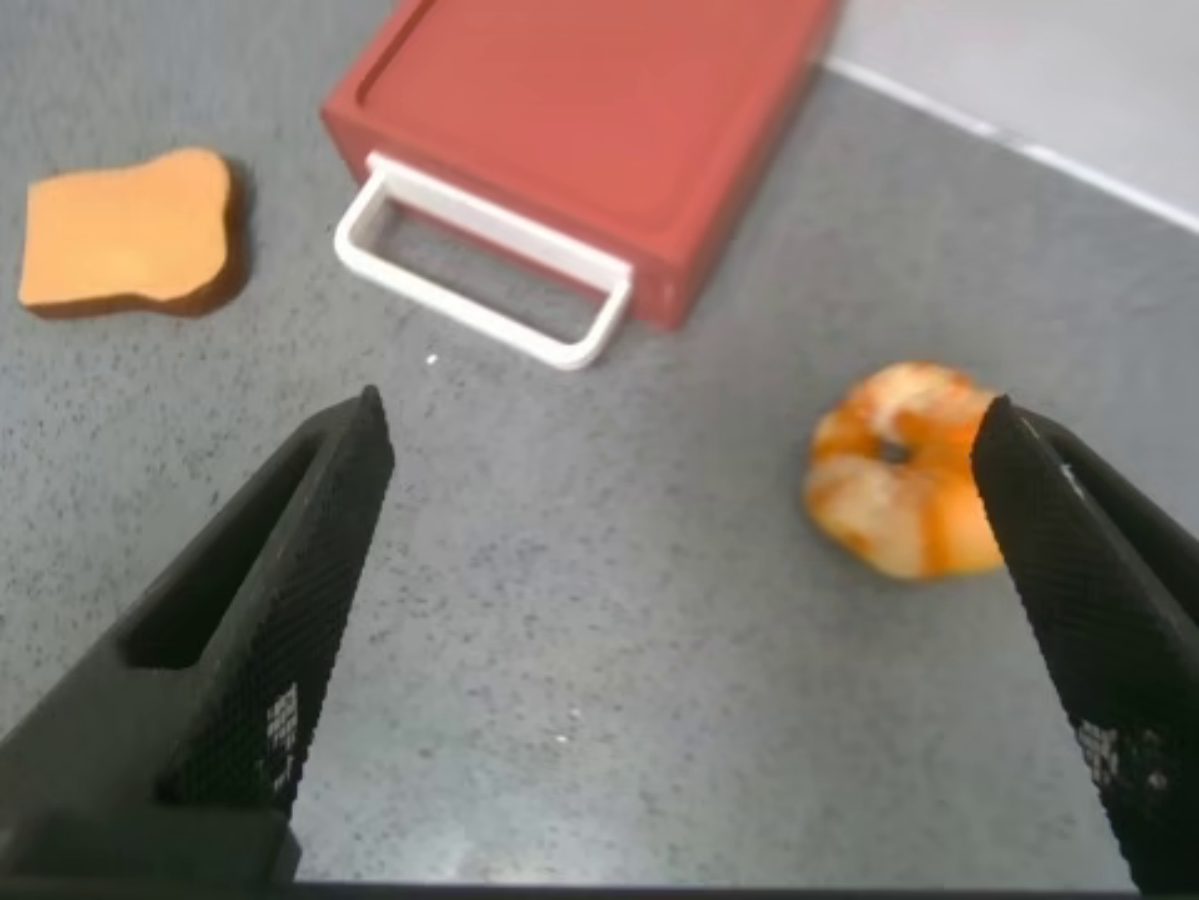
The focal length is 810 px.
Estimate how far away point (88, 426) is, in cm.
43.0
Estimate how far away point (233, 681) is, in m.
0.076
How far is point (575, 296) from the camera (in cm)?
44.6
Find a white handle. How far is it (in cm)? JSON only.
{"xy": [400, 183], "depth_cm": 41.4}
